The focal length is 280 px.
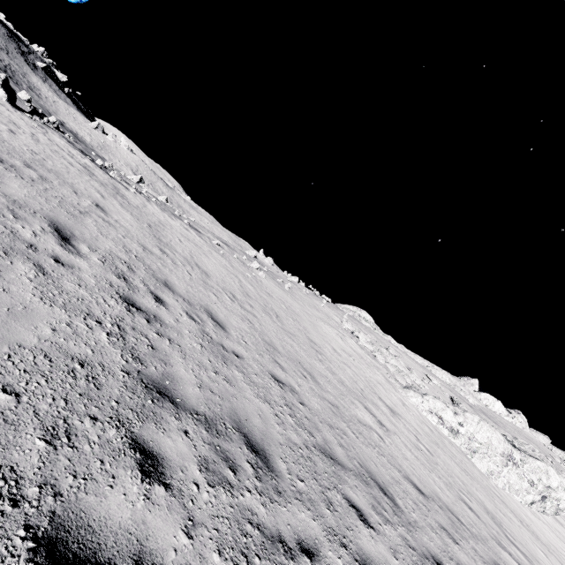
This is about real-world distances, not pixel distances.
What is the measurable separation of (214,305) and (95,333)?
16.4 ft

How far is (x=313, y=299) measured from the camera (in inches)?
971

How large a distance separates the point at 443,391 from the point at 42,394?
91.7 feet

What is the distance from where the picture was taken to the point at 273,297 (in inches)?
639

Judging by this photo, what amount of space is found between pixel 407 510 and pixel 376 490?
1074 mm

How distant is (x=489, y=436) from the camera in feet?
54.3

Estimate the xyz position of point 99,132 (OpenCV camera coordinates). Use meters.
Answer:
(-49.36, -40.32, 76.12)

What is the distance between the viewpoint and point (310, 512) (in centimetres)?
413

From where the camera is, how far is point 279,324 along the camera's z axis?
1272cm

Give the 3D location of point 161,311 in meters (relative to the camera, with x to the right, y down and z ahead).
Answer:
(-2.63, 0.62, 6.12)

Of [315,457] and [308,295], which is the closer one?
[315,457]

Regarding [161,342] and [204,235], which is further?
[204,235]

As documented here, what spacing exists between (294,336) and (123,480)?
1033cm

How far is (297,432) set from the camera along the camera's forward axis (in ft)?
19.6

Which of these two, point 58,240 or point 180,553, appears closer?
point 180,553

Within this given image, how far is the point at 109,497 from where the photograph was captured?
2400 mm

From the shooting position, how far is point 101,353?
379 cm

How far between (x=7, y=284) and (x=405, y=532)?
8.08 m

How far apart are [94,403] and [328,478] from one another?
14.3 ft

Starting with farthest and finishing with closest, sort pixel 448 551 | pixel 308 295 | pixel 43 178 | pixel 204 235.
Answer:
1. pixel 308 295
2. pixel 204 235
3. pixel 43 178
4. pixel 448 551

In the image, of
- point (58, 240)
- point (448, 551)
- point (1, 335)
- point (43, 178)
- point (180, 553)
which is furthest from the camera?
point (43, 178)

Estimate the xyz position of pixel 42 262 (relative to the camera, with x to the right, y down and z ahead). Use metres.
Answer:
(-3.92, -0.32, 4.62)

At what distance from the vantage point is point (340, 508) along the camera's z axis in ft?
15.6
